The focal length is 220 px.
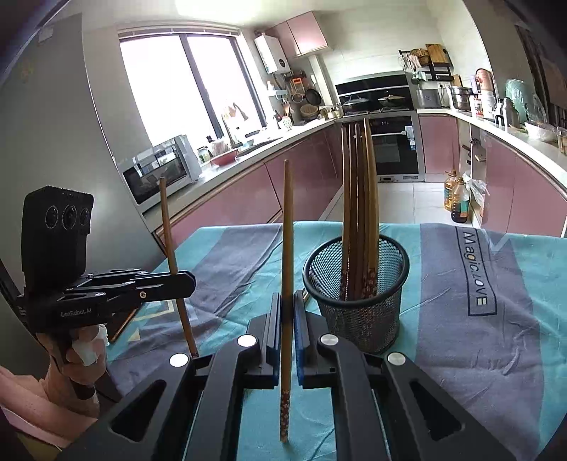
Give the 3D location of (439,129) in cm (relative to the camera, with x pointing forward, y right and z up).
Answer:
(148.1, 149.0, 111.8)

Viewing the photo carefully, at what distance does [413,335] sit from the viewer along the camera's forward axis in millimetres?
184

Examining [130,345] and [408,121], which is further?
[408,121]

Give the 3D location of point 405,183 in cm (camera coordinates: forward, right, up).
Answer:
(202.7, 129.6, 67.3)

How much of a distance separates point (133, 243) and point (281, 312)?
61.8cm

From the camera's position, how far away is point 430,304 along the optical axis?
203 millimetres

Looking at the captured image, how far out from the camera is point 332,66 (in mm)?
1985

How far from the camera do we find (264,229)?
451 millimetres

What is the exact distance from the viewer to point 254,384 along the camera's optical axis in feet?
0.222

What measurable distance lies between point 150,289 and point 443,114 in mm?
2377

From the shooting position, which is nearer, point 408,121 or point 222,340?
point 222,340

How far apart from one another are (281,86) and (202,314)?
2.630 metres

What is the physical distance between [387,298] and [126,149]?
1.414 meters

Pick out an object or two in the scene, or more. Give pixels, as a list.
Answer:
- black mesh cup (358,312)
- microwave (160,174)

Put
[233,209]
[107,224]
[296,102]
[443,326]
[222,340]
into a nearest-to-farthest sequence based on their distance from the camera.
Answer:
1. [443,326]
2. [222,340]
3. [107,224]
4. [233,209]
5. [296,102]

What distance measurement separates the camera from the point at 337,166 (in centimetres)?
218.5

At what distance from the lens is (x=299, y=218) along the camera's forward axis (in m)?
1.487

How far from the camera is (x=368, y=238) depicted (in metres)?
0.184
